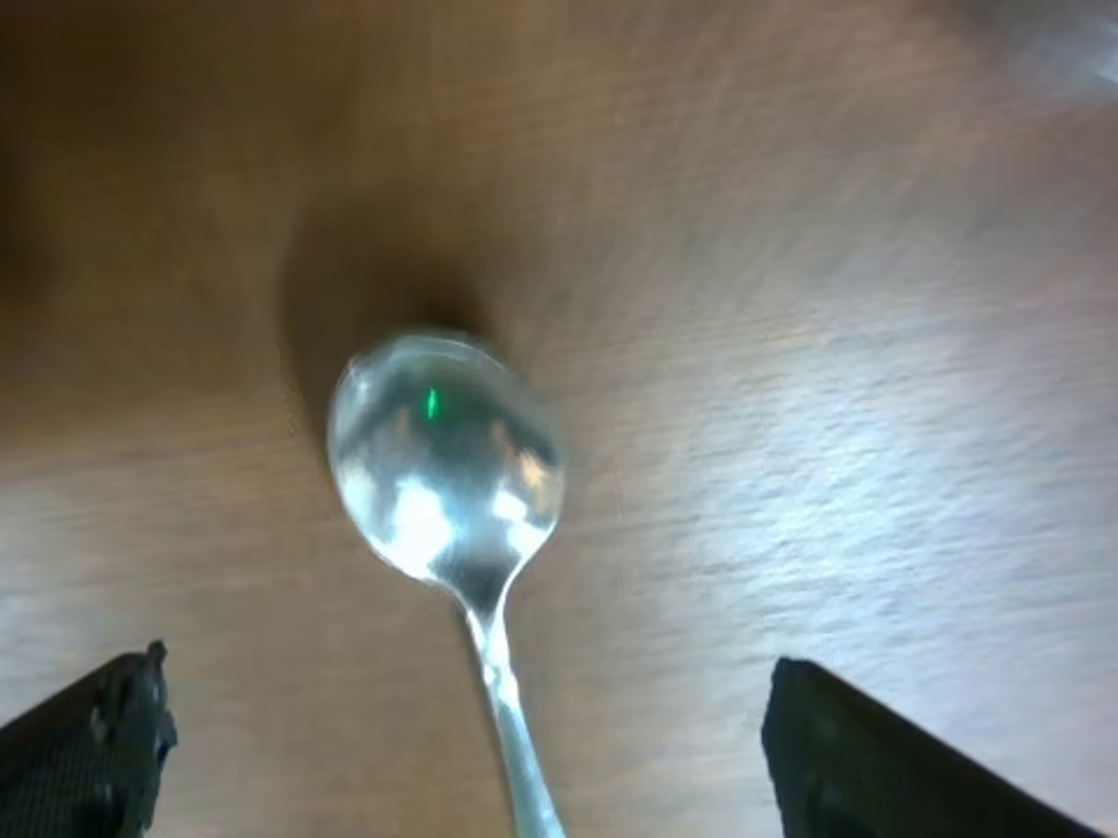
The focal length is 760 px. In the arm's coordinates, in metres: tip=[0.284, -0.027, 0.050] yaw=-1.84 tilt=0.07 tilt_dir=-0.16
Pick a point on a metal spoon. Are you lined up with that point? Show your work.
Metal spoon: at (443, 441)
Where the gripper would land: (461, 529)
Offset right in the image: about -0.004 m
Offset up in the image: about 0.017 m
Image right, in the arm's axes = (cos(yaw), sin(yaw)) = (cos(-1.84), sin(-1.84)) = (-0.266, -0.964)
Image up, in the arm's axes = (-sin(yaw), cos(yaw)) = (0.964, -0.266)
Move = offset right * image right + offset up * image up = -0.004 * (-0.266, -0.964) + 0.017 * (0.964, -0.266) = (0.017, -0.001) m
New position = tip + move = (0.284, -0.027) + (0.017, -0.001) = (0.301, -0.028) m
Distance to move = sqrt(0.017^2 + (-0.001)^2) = 0.017 m
Lined up (within 0.02 m)? 0.017 < 0.02, so yes
